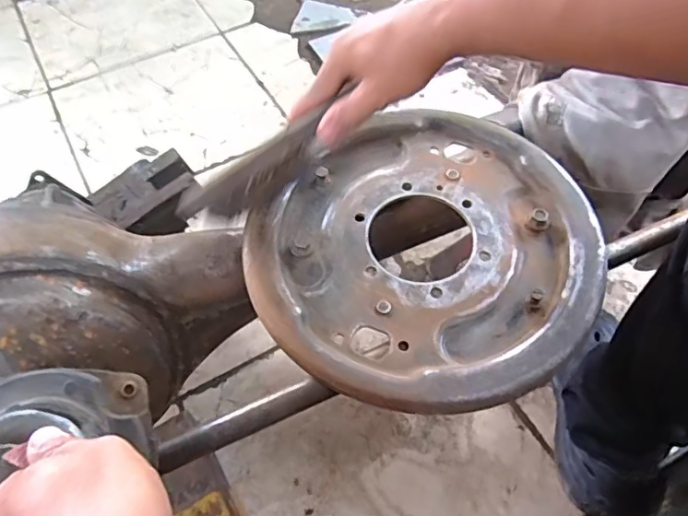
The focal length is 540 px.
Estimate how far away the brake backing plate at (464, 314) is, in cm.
46.8
